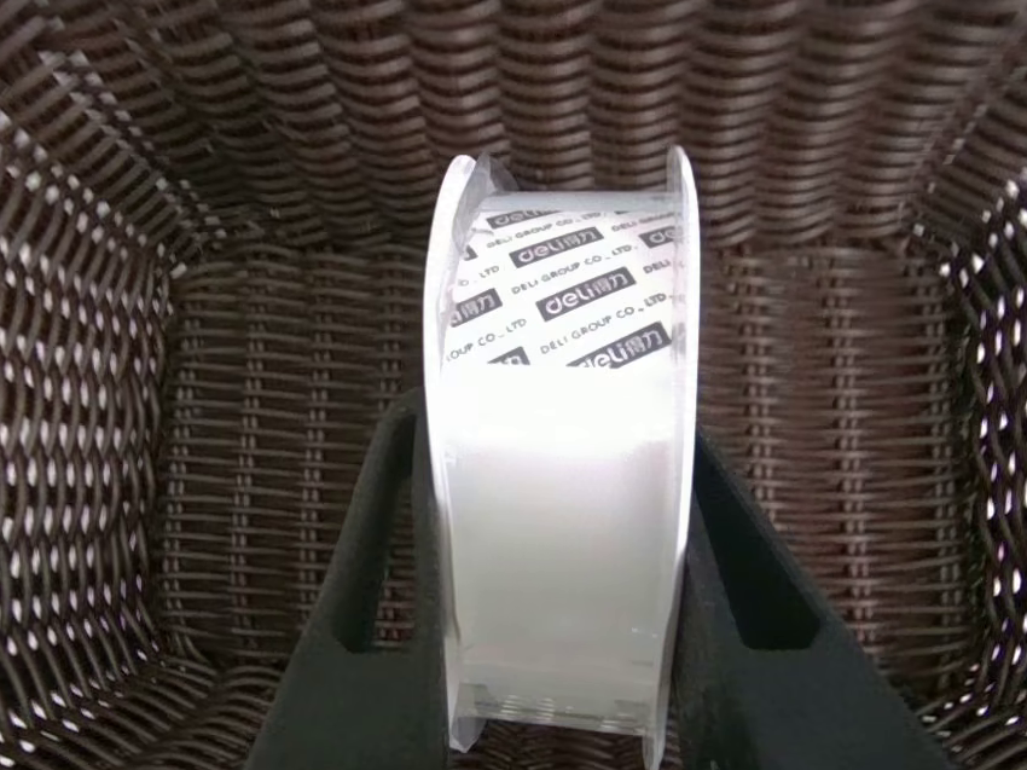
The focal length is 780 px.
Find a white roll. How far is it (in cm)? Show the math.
Location: (561, 270)
Edges: (431, 454), (691, 459)
Size in pixels = √((691 − 431)² + (459 − 454)²) = 260 px
True size ≈ 4.3 cm
Distance from the camera = focal length × true size ÷ size in pixels = 780 × 4.3 ÷ 260 = 12.9 cm
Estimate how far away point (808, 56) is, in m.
0.167
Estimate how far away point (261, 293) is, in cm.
24.1
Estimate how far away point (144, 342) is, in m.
0.230
